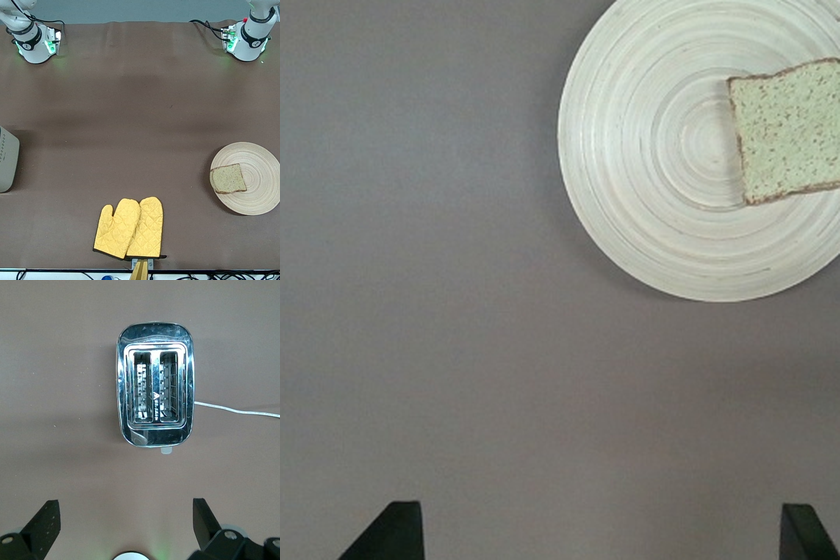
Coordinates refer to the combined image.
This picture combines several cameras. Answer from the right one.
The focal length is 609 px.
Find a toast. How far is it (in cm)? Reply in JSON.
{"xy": [819, 129], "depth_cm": 54.1}
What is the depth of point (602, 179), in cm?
57.1
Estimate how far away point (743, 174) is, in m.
0.564
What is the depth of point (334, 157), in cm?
59.2
